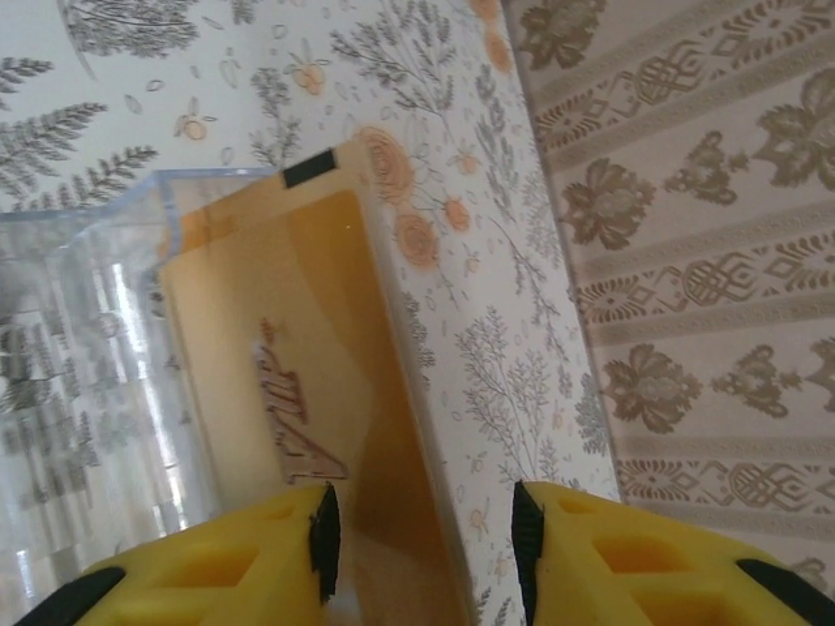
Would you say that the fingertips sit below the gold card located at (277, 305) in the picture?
Yes.
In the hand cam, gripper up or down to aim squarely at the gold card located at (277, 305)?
Direction: up.
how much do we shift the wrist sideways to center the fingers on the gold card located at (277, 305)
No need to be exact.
About 0.03 metres to the left, I think.
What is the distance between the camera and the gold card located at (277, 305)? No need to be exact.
0.10 metres or so.
